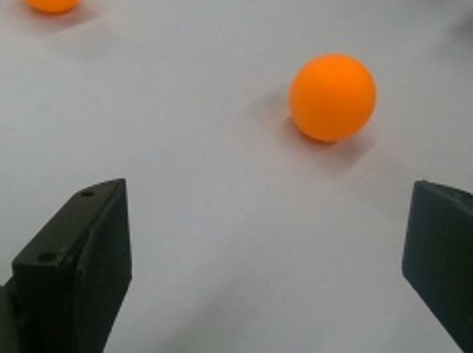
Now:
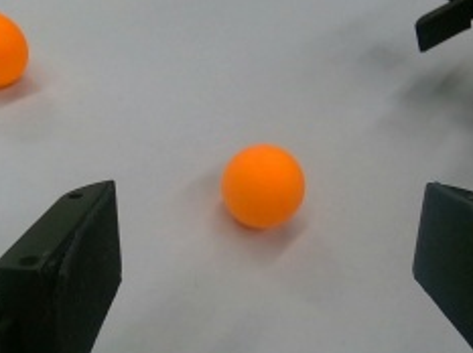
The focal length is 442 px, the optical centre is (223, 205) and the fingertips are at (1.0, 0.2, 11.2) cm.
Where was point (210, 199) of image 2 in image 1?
[276, 115]
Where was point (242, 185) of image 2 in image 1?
[311, 98]
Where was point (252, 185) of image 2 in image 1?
[322, 98]
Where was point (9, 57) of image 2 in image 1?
out of view
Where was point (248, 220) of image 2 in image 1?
[317, 134]
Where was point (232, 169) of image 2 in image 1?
[301, 81]
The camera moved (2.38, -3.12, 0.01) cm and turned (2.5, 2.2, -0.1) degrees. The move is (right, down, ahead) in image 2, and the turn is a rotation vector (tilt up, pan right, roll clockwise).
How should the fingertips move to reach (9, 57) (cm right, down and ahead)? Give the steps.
In image 1: out of view, so can't triangulate
Estimated depth ≈ 23.3 cm
Right of the camera = (x - centre x) · depth / focal length = (9 - 223) · 23.3 / 442 = -11.3 cm
Down from the camera = (y - centre y) · depth / focal length = (57 - 205) · 23.3 / 442 = -7.8 cm
From the fingertips = (right, down, depth) - fingertips = (-11.3, -7.8, 23.3) - (1.0, 0.2, 11.2) = (-12.3, -8.0, 12.1) cm
Between the fingers? no
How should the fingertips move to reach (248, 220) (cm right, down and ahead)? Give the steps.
In image 1: (317, 134)
Lens distortion: small
Without the rotation = (317, 134) rotated by (-2.5, -2.2, 0.1) degrees = (299, 154)
Disparity in y = 154 - 220 = -66 px
Pixels from centre = 154 - 205 = -51 px
Depth = (focal length · move down - pixels from centre · move ahead) / disparity = (442 · (-3.12) - (-51) · 0.01) / (-66) = (-1379.04 - (-0.51)) / (-66) = -1378.53 / (-66) = 20.9 cm
Right of the camera = (x - centre x) · depth / focal length = (248 - 223) · 20.9 / 442 = 1.2 cm
Down from the camera = (y - centre y) · depth / focal length = (220 - 205) · 20.9 / 442 = 0.7 cm
From the fingertips = (right, down, depth) - fingertips = (1.2, 0.7, 20.9) - (1.0, 0.2, 11.2) = (0.2, 0.5, 9.7) cm
Between the fingers? no
